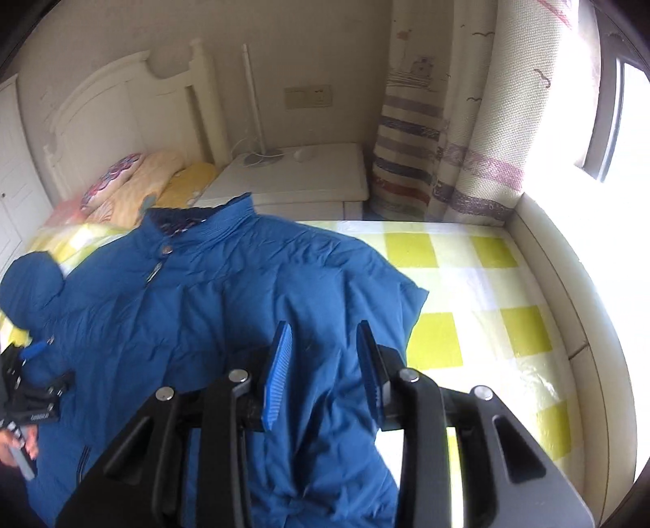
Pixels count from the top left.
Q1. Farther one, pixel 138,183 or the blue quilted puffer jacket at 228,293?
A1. Pixel 138,183.

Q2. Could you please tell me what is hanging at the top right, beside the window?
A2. A patterned curtain

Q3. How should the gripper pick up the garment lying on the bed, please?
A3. Gently pinch a fold of fabric

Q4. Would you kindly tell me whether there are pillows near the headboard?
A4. Yes, there are pillows near the headboard.

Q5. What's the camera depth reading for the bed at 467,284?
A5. 9.2 in.

